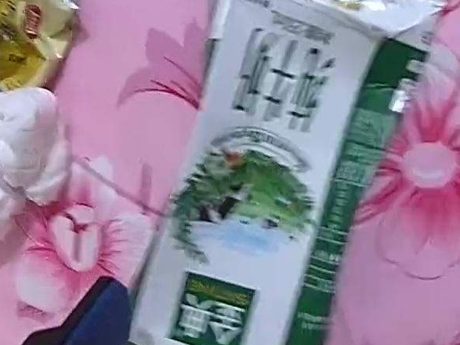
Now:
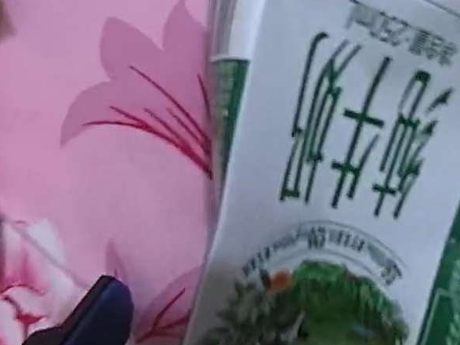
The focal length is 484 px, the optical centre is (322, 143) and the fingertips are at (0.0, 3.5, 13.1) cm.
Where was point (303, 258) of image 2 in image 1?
[247, 147]
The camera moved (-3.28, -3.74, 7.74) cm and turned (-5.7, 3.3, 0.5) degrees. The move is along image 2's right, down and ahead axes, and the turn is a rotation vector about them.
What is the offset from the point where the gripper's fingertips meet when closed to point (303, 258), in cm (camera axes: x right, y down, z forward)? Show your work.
Same point in image 1: (247, 147)
Lens distortion: small
With the camera's turn undone = (247, 147) rotated by (5.7, -3.3, -0.5) degrees = (218, 99)
Shift in y = 99 − 258 = -159 px
Pixels from centre = 99 − 143 = -44 px
Depth = (focal length × move down − pixels from centre × move ahead) / shift = (484 × (-3.74) − (-44) × 7.74) / (-159) = (-1810.16 − (-340.56)) / (-159) = -1469.6 / (-159) = 9.2 cm
Right of the camera = (x − centre x) × depth / focal length = (303 − 322) × 9.2 / 484 = -0.4 cm
Down from the camera = (y − centre y) × depth / focal length = (258 − 143) × 9.2 / 484 = 2.2 cm
Offset = (right, down, depth) − fingertips = (-0.4, 2.2, 9.2) − (0.0, 3.5, 13.1) = (-0.4, -1.3, -3.9) cm
Between the fingers? no
